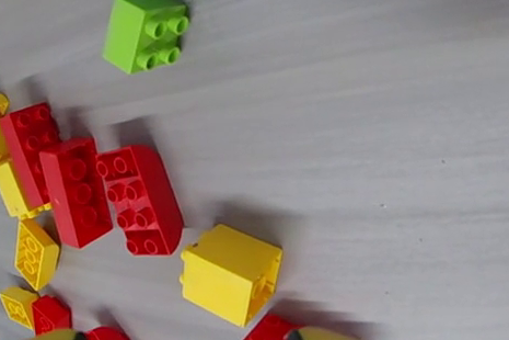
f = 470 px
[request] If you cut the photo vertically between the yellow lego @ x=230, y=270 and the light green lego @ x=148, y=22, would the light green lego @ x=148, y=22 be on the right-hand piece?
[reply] no
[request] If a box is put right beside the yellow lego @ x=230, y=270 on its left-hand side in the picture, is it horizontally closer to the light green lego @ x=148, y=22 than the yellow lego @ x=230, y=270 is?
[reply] yes
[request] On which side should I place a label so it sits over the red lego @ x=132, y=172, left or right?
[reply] left
